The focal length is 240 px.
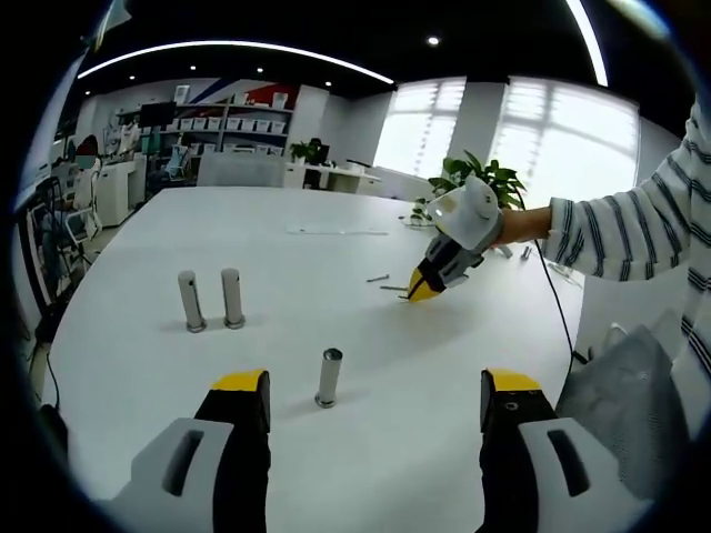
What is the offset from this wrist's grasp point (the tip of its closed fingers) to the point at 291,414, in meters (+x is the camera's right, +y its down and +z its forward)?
(-0.069, 0.059, 0.044)

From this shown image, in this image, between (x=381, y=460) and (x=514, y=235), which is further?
(x=514, y=235)

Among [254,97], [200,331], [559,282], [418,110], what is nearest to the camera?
[200,331]

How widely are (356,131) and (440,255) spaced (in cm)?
519.5

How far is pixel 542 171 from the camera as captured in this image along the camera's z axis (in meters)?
1.84

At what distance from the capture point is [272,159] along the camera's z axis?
0.96 m

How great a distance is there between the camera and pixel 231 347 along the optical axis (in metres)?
0.20

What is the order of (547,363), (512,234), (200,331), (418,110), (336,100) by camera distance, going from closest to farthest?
(200,331)
(512,234)
(547,363)
(418,110)
(336,100)

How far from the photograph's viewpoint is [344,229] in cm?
61.9

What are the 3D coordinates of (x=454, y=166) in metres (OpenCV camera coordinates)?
(0.342, -0.432, 0.854)

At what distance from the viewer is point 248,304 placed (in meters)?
0.27

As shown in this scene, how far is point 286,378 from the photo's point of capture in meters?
0.19

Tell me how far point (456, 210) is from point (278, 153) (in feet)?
16.85

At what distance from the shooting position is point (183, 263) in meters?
0.29

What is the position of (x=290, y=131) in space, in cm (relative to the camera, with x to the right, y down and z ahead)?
(-171.4, -297.2, 415.2)

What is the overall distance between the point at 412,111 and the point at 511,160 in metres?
2.02

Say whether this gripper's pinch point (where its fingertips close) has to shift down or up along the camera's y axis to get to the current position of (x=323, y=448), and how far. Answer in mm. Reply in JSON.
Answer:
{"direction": "down", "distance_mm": 76}

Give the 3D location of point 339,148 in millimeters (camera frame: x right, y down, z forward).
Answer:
(-758, -2931, 5023)

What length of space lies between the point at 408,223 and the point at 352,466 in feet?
2.68

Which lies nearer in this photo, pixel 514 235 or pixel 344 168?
pixel 514 235

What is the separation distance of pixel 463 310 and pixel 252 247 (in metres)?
0.40

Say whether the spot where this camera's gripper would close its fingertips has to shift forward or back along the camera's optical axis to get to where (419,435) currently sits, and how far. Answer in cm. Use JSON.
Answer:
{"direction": "forward", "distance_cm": 5.1}

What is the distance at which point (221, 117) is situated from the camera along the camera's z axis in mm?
3210

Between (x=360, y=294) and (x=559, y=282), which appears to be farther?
(x=559, y=282)

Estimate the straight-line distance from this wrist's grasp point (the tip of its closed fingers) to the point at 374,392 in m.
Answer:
0.10

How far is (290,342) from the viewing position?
0.763 feet
